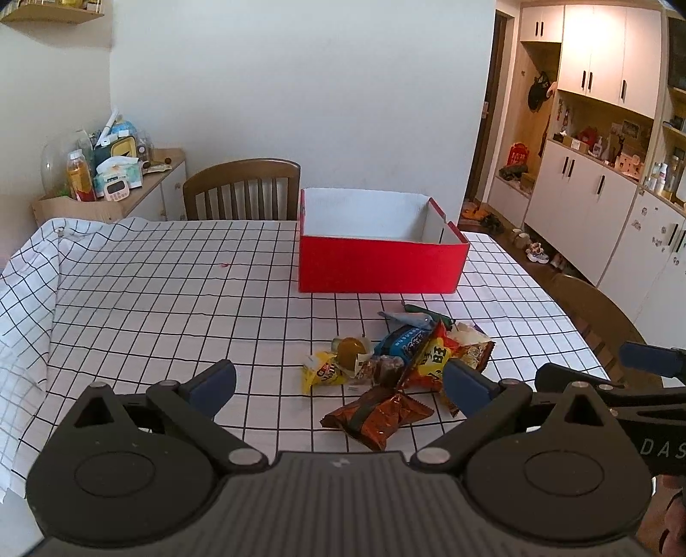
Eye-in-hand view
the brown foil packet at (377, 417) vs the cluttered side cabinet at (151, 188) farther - the cluttered side cabinet
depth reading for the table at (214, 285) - 52.6 cm
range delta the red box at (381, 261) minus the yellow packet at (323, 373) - 13.4 cm
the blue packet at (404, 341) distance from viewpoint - 40.4 cm
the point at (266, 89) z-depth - 106.8 cm
